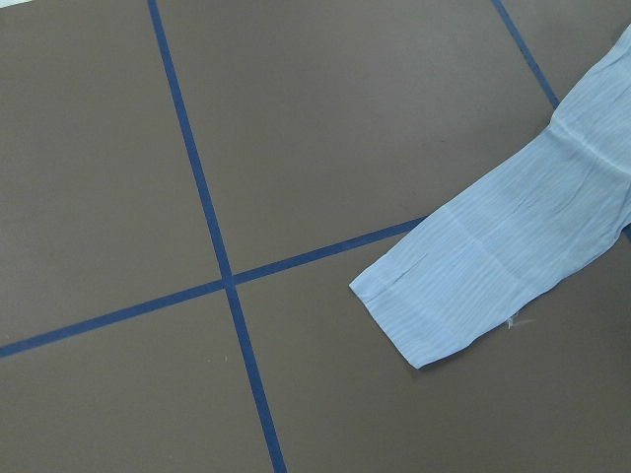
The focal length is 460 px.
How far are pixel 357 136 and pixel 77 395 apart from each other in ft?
1.20

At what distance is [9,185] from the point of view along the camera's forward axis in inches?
18.08

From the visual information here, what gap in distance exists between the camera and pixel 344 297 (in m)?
0.44

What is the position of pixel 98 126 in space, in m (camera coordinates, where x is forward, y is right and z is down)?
(0.483, -0.230, -0.119)

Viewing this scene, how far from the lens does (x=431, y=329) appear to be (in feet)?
1.40

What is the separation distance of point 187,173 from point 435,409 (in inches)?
12.92

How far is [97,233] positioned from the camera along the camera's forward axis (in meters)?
0.45

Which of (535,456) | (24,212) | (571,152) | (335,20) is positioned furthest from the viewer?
(335,20)

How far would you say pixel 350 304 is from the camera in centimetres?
43.4

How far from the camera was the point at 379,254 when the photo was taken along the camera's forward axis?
1.477 ft

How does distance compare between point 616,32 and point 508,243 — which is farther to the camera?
point 616,32

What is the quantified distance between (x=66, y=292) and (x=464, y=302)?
14.75 inches

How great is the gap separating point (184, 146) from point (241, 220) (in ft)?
0.34

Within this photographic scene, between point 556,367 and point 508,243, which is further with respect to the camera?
point 508,243

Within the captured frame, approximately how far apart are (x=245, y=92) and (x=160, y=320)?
0.26 metres

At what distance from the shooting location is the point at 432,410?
406 millimetres

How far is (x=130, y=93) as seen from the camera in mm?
498

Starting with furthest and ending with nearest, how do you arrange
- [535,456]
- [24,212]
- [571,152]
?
[571,152] > [24,212] > [535,456]

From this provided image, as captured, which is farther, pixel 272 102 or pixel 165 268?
pixel 272 102

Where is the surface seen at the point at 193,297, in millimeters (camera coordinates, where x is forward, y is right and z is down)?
(431, -115, 54)

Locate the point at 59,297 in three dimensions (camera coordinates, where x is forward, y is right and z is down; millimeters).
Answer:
(426, -238, 54)

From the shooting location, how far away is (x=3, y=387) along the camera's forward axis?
15.72 inches

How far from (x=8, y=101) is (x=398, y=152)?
42.2 cm
